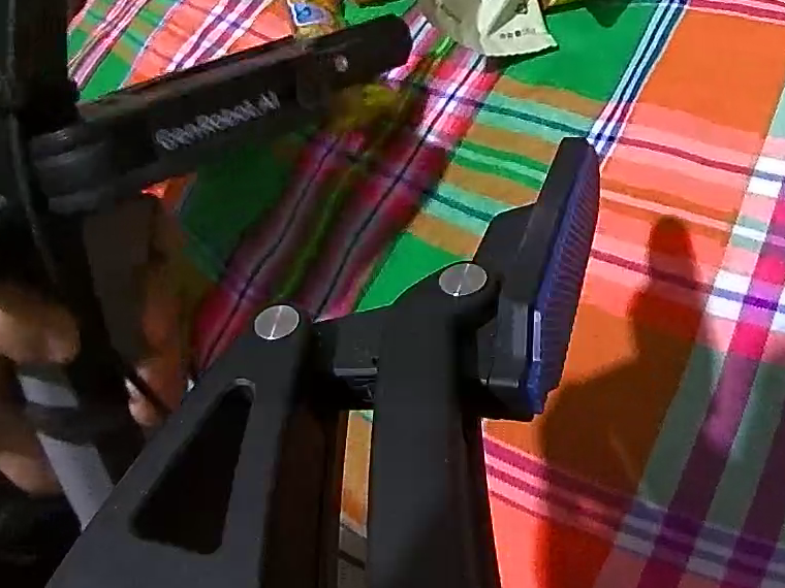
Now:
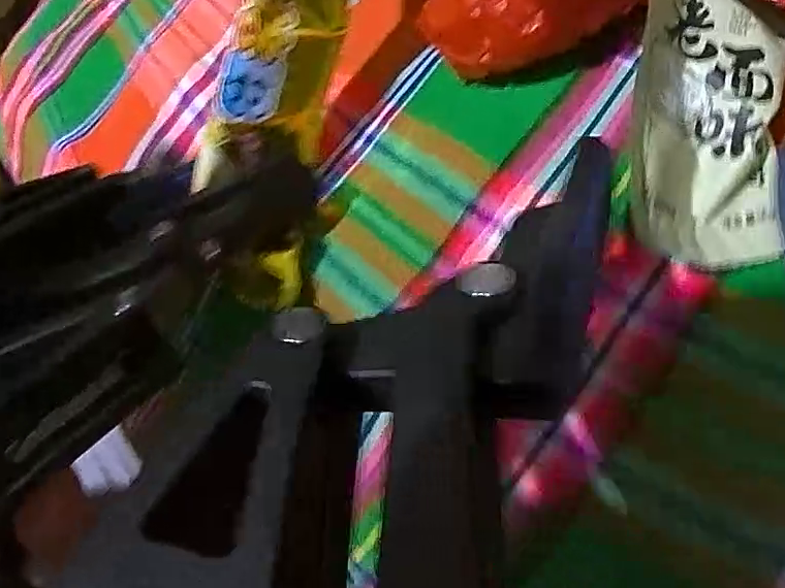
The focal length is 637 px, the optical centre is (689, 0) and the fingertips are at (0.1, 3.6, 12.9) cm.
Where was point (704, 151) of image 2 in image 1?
out of view
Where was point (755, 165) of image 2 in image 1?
[520, 1]
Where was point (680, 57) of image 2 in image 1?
out of view
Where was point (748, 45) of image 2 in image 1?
out of view
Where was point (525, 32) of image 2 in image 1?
out of view
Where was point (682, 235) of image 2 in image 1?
[470, 43]
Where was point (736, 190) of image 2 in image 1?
[509, 16]
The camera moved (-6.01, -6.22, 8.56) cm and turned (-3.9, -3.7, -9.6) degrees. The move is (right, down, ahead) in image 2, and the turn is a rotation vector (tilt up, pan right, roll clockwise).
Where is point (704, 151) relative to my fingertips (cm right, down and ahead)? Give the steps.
Match in image 1: out of view, so can't triangulate
Depth ≈ 13.9 cm
Right of the camera = (x - centre x) · depth / focal length = (704 - 689) · 13.9 / 637 = 0.3 cm
Down from the camera = (y - centre y) · depth / focal length = (151 - 0) · 13.9 / 637 = 3.3 cm
Offset = (right, down, depth) - fingertips = (0.3, 3.3, 13.9) - (0.1, 3.6, 12.9) = (0.2, -0.3, 1.0) cm
Would closing now pinch that exact spot? maybe
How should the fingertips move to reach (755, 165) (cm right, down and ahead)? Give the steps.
Match in image 1: (520, 1)
Lens distortion: small
With the camera's turn undone = (520, 1) rotated by (3.9, 3.7, 9.6) degrees = (568, -66)
Shift in y = -66 - 165 = -231 px
Pixels from centre = -66 - 0 = -66 px
Depth = (focal length · move down - pixels from centre · move ahead) / shift = (637 · (-6.22) - (-66) · 8.56) / (-231) = (-3962.14 - (-564.96)) / (-231) = -3397.18 / (-231) = 14.7 cm
Right of the camera = (x - centre x) · depth / focal length = (755 - 689) · 14.7 / 637 = 1.5 cm
Down from the camera = (y - centre y) · depth / focal length = (165 - 0) · 14.7 / 637 = 3.8 cm
Offset = (right, down, depth) - fingertips = (1.5, 3.8, 14.7) - (0.1, 3.6, 12.9) = (1.4, 0.2, 1.8) cm
Would closing now pinch that exact spot? no
